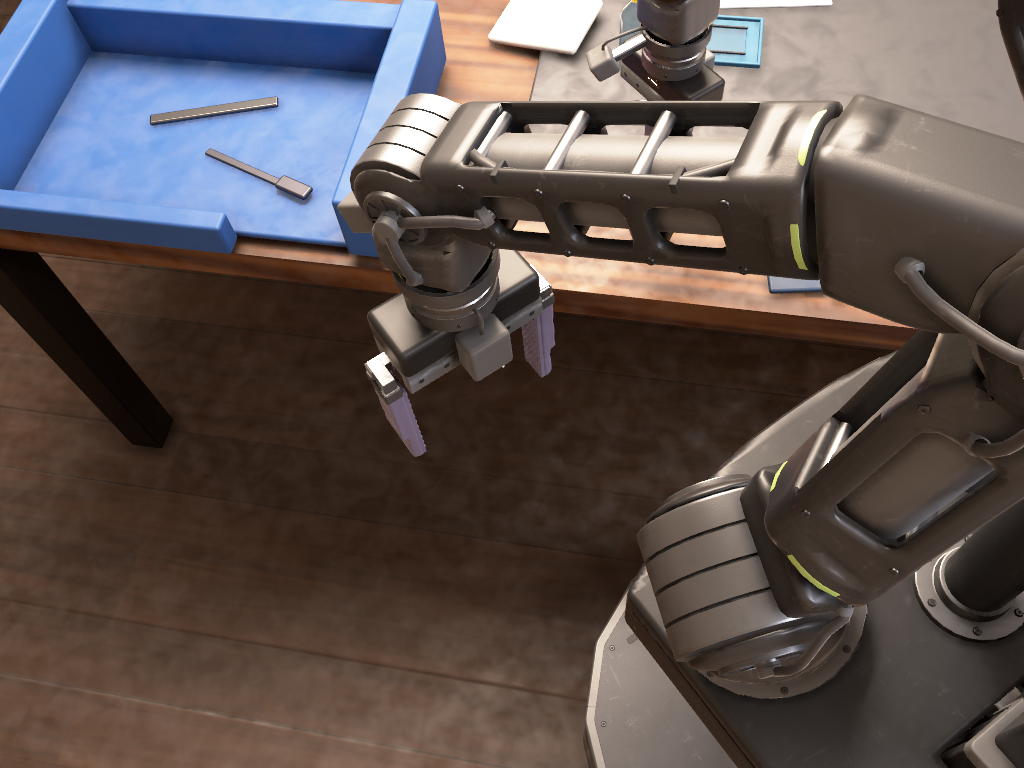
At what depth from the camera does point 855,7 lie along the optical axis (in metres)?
1.352

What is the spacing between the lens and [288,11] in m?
1.297

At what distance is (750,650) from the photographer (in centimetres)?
56.6

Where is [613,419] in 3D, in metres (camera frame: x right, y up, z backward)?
(0.203, -0.071, -1.896)

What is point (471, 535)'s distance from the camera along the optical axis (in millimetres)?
1795

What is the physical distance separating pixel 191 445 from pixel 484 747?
2.769 feet

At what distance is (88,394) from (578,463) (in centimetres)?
92.7

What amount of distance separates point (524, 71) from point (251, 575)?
1.045 metres

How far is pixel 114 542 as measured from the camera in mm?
1837

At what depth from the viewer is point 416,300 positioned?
1.932 ft

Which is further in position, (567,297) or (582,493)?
(582,493)

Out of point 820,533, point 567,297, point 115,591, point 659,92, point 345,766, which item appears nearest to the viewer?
point 820,533

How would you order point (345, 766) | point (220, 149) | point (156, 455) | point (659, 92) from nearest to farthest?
1. point (659, 92)
2. point (220, 149)
3. point (345, 766)
4. point (156, 455)

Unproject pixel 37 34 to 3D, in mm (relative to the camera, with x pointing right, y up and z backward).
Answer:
(-643, 473, -1286)

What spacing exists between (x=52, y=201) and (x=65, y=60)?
10.79 inches

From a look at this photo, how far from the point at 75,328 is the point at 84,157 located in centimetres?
39.2

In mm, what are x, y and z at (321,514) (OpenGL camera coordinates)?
(-368, -252, -1837)

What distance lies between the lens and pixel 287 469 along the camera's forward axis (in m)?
1.890

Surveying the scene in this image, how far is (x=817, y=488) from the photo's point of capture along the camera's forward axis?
0.480 meters

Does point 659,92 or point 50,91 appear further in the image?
point 50,91

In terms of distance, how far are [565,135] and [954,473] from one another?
9.57 inches

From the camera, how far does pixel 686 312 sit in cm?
115.4

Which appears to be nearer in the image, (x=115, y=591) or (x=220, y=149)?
(x=220, y=149)
